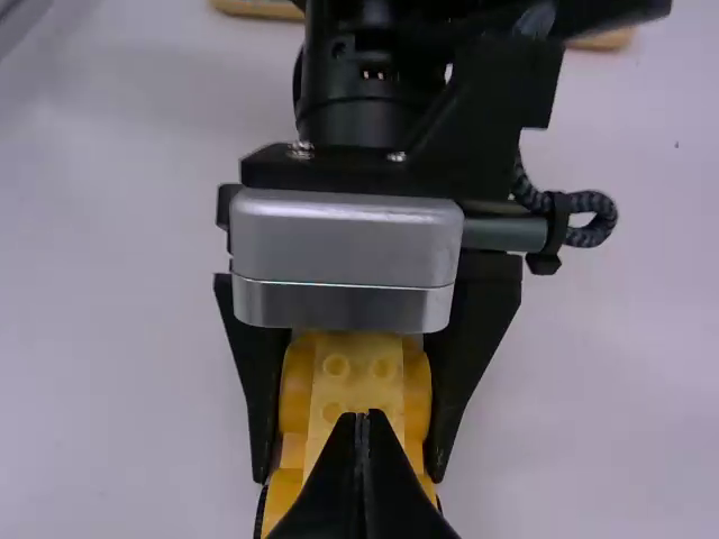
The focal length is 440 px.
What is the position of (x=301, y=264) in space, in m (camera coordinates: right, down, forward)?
(-0.011, -0.002, 0.084)

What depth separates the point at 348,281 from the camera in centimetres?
8.6

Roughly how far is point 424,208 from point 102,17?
397 millimetres

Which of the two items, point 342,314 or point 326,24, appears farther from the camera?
point 326,24

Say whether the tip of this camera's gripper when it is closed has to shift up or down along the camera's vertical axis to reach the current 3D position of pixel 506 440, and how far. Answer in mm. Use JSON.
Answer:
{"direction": "down", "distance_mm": 35}

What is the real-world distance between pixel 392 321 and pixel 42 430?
16.5 cm

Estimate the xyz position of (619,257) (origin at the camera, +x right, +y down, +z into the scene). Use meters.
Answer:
(0.146, -0.010, 0.247)

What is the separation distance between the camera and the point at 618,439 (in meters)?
0.188

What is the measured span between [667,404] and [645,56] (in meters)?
0.325

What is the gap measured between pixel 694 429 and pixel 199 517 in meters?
0.211

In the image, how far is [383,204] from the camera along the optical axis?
80mm

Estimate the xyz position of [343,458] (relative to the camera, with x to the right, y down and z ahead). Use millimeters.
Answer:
(-3, 30, 71)

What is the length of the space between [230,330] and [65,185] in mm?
177

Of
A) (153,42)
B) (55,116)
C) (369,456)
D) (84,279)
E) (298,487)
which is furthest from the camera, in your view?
(153,42)

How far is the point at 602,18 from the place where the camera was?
130 millimetres

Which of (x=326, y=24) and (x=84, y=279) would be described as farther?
(x=84, y=279)

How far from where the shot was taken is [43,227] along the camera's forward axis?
22.9cm

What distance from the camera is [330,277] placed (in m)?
0.085

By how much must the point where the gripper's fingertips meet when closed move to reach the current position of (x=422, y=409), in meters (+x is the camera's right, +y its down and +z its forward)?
(0.021, 0.013, 0.061)

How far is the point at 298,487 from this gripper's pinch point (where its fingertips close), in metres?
0.058

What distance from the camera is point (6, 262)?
0.705 feet

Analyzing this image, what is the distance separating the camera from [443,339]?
6.04 inches

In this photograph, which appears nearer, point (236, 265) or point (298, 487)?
point (236, 265)

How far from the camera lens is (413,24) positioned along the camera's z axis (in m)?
0.149

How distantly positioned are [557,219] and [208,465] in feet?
0.501

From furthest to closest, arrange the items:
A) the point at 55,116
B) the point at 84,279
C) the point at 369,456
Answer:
the point at 55,116, the point at 84,279, the point at 369,456

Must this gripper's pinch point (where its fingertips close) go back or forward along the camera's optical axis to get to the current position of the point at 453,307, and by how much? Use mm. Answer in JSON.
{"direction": "forward", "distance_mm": 52}
